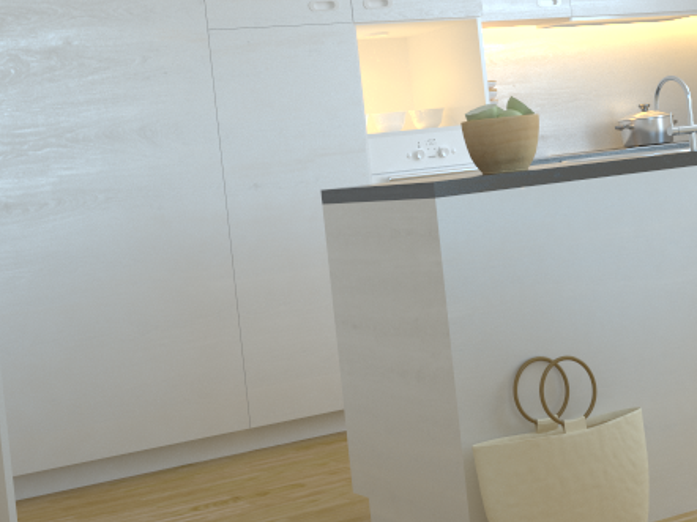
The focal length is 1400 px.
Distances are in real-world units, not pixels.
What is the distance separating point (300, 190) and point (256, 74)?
46cm

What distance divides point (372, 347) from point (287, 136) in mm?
1614

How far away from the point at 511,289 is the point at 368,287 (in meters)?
0.43

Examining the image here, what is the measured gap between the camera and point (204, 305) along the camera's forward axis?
5018 mm

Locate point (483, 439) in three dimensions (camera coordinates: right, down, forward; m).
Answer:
(0.33, 0.43, 3.43)

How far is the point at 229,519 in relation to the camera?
4213 millimetres

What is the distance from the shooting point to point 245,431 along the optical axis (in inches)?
205

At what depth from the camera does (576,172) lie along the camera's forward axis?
356cm

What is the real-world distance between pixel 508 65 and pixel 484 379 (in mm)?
3164

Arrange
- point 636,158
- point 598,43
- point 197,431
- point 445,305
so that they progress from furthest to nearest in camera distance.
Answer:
1. point 598,43
2. point 197,431
3. point 636,158
4. point 445,305

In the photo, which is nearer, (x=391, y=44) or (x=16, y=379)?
(x=16, y=379)

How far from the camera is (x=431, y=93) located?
5954 millimetres

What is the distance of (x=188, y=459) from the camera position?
5.09 metres

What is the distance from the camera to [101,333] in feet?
15.9

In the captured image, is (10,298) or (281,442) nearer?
(10,298)

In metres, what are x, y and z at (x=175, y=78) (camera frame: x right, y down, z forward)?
(-0.62, -0.65, 4.95)

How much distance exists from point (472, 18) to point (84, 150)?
5.61 ft

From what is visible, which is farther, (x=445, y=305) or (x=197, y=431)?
(x=197, y=431)

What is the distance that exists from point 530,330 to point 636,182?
1.67ft

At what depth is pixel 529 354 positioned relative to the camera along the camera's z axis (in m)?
3.49

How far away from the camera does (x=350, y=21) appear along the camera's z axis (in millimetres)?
5284

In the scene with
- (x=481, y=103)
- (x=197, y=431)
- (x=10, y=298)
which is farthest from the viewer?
(x=481, y=103)

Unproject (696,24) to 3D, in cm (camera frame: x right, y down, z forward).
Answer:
(173, -118, 687)
